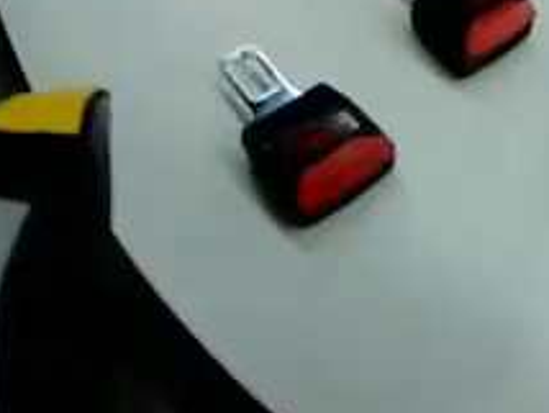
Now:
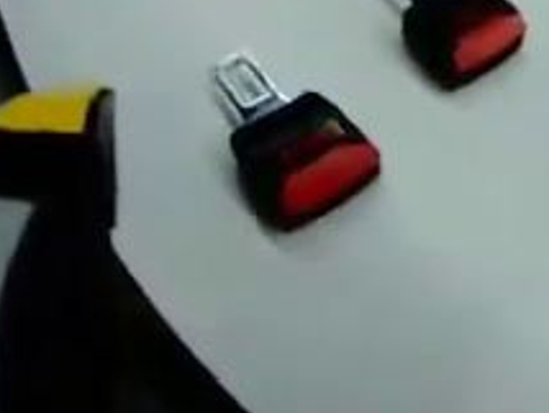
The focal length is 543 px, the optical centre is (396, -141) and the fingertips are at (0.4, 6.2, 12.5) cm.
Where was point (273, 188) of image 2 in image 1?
[287, 183]
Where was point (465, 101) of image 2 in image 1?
[476, 90]
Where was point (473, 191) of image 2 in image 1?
[485, 181]
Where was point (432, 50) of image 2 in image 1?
[441, 38]
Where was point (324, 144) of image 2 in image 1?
[337, 138]
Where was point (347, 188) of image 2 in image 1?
[361, 182]
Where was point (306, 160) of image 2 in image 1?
[320, 154]
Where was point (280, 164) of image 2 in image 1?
[293, 159]
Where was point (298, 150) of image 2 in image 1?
[311, 144]
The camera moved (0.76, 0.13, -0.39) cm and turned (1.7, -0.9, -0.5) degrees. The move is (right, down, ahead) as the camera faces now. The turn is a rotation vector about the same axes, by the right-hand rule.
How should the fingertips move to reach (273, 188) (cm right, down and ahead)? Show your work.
In image 1: (287, 183)
Lens distortion: too large to triangulate
Estimated depth ≈ 17.5 cm
Right of the camera ≈ -4.7 cm
Down from the camera ≈ 12.5 cm
From the fingertips = (right, down, depth) - fingertips = (-4.7, 12.5, 17.5) - (0.4, 6.2, 12.5) = (-5.1, 6.3, 5.0) cm
Between the fingers? no
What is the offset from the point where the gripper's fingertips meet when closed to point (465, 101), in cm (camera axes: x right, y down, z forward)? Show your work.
In image 1: (476, 90)
Lens distortion: large, but it has little effect on this depth
Corrected for the turn = (476, 90) rotated by (-1.7, 0.9, 0.5) degrees = (484, 111)
Shift in x = 484 - 465 = 19 px
Pixels from centre = 484 - 396 = 88 px
Depth = (focal length × move right - pixels from centre × move ahead) / shift = (543 × 0.76 - 88 × (-0.39)) / 19 = (412.68 - (-34.32)) / 19 = 447 / 19 = 23.5 cm
Right of the camera ≈ 3.2 cm
Down from the camera ≈ 11.3 cm
From the fingertips = (right, down, depth) - fingertips = (3.2, 11.3, 23.5) - (0.4, 6.2, 12.5) = (2.8, 5.1, 11.0) cm
Between the fingers? no
